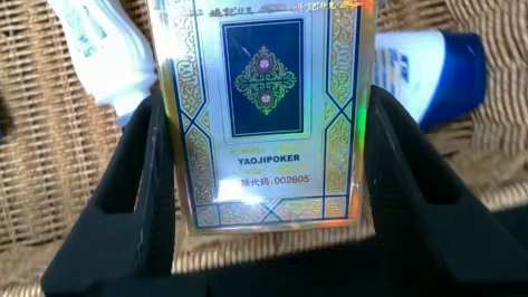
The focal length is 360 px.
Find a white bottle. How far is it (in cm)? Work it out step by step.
Position in the image: (428, 63)
Edge pixels: (428, 30), (428, 126)
Apparent size = 126 - 30 = 96 px
True size ≈ 5.0 cm
Depth = focal length × true size / apparent size = 360 × 5.0 / 96 = 18.8 cm
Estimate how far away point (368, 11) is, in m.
0.095
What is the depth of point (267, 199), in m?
0.123
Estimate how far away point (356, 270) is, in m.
0.220
